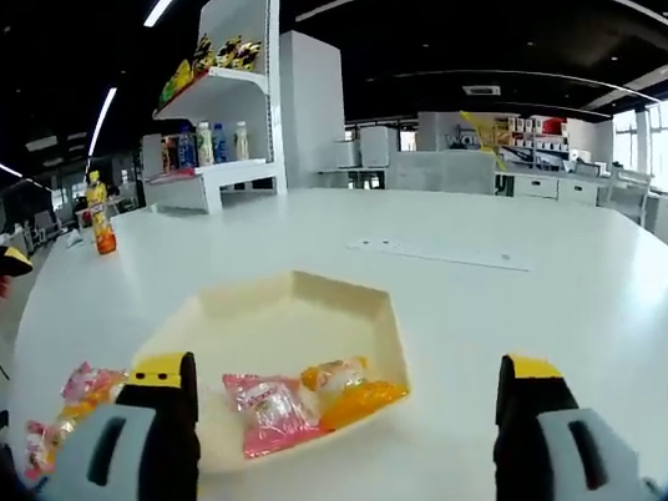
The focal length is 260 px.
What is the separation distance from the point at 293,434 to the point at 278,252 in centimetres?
35.7

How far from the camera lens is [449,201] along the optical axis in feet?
2.477

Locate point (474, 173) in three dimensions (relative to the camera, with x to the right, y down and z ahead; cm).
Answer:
(52.5, -28.2, 85.3)

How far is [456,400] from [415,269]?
0.698 ft

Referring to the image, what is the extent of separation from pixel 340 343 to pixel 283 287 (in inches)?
3.91

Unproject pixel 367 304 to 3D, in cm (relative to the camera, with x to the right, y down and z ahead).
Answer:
(2.9, 4.9, 23.1)

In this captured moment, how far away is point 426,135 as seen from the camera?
5.973 meters

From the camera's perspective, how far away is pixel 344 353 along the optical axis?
19.5cm

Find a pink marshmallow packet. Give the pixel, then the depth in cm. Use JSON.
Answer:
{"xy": [266, 406], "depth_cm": 11.7}

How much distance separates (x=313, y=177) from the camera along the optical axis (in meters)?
2.856

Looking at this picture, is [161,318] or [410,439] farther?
[161,318]

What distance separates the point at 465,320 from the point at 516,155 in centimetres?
748.0

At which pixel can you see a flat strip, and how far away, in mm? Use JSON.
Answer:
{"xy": [435, 252], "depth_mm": 385}

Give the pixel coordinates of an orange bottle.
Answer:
(99, 213)

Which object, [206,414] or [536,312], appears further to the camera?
[536,312]

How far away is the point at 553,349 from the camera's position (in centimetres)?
15.3

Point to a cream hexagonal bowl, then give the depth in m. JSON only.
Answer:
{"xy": [348, 292], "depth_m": 0.243}

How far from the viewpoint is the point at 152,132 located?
509.3 centimetres

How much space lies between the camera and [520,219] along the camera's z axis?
509 mm

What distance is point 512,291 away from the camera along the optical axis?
251mm

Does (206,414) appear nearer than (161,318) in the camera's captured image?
Yes
